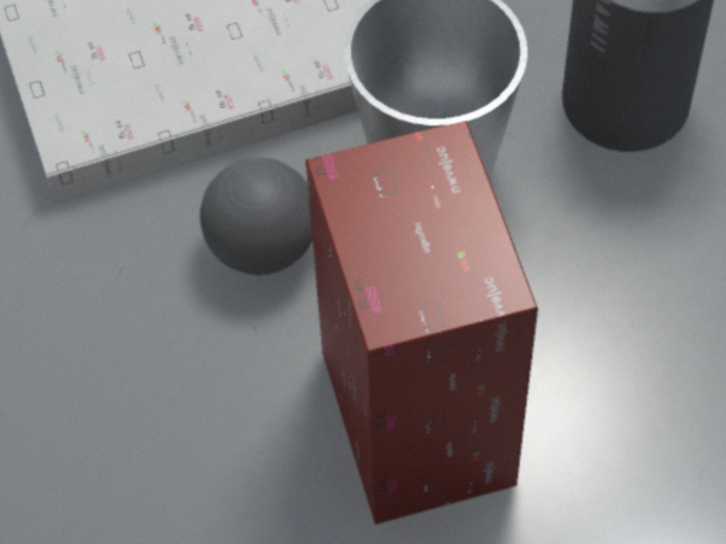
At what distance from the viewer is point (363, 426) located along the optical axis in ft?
2.580

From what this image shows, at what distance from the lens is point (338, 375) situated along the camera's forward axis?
0.835 metres

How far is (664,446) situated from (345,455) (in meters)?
0.147

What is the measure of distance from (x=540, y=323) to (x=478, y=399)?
0.141 metres

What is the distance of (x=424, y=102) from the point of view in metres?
0.942

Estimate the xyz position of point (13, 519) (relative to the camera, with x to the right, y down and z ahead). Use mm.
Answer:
(-159, 112, 851)

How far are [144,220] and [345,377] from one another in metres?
0.176

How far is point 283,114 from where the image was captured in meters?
0.941

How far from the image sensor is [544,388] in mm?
878

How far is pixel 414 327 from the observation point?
70.6 cm

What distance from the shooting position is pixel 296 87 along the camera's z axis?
36.94 inches

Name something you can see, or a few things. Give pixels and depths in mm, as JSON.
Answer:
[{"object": "ball", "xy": [257, 216], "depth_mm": 868}, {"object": "can", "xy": [638, 24], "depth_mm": 851}]

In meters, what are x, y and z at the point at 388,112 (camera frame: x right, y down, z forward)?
(0.012, -0.072, 0.841)

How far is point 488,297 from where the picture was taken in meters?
0.712
